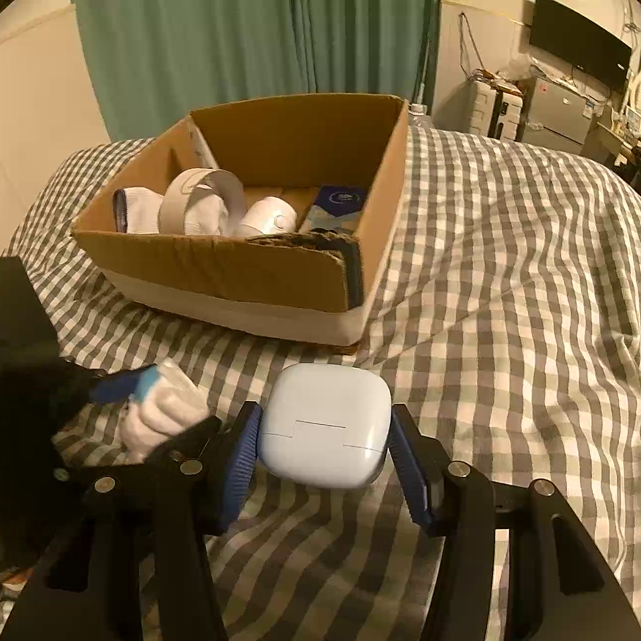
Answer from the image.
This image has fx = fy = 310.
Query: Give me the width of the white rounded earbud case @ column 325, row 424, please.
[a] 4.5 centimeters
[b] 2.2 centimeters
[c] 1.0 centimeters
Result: [a] 4.5 centimeters
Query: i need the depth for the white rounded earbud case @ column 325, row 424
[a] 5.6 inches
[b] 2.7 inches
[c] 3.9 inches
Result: [c] 3.9 inches
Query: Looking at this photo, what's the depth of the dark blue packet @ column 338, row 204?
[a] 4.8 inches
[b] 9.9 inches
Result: [b] 9.9 inches
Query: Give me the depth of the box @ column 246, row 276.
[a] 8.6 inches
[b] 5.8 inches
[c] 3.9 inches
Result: [b] 5.8 inches
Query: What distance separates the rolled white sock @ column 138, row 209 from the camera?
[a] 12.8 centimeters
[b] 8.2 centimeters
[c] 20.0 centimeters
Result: [c] 20.0 centimeters
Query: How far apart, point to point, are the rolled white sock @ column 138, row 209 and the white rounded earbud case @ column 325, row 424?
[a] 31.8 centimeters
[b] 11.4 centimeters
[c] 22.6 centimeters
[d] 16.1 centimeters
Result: [c] 22.6 centimeters
